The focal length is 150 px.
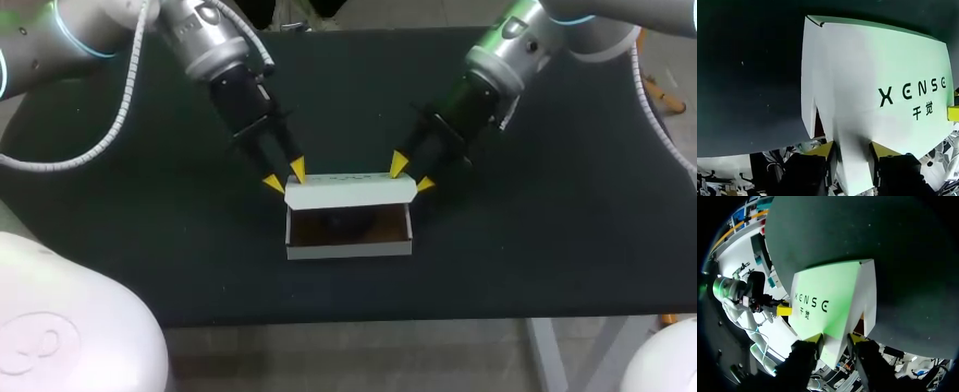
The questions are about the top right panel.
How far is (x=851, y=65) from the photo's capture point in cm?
9.7

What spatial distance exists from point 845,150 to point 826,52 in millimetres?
71

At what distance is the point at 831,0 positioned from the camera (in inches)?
4.46

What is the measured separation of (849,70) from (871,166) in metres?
0.07

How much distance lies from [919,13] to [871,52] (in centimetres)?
13.2

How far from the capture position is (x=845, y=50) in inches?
3.75

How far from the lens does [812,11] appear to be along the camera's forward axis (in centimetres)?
11.7

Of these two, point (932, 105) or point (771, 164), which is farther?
point (771, 164)

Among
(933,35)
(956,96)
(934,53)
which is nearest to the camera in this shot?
(934,53)

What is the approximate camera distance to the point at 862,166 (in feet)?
0.35

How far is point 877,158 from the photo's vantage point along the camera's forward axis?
0.274 ft

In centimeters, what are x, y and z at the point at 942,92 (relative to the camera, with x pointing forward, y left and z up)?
(14.3, -14.5, 0.5)

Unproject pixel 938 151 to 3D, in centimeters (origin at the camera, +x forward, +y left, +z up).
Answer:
(127.1, -127.6, -67.8)

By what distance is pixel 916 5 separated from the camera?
13.6 cm

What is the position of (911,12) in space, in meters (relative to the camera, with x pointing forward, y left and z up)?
(0.143, -0.107, 0.115)

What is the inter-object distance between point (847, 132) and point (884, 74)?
0.05 meters

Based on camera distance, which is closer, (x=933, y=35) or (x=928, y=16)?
(x=928, y=16)

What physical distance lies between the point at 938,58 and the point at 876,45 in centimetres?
10.5

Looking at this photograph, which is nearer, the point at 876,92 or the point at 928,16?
the point at 876,92

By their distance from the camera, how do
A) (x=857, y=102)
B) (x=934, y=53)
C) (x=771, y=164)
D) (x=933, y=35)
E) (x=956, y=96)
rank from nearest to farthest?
(x=857, y=102)
(x=934, y=53)
(x=956, y=96)
(x=933, y=35)
(x=771, y=164)

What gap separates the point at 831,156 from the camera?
3.83 inches

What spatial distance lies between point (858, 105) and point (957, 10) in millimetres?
286

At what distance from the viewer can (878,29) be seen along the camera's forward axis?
0.337 ft
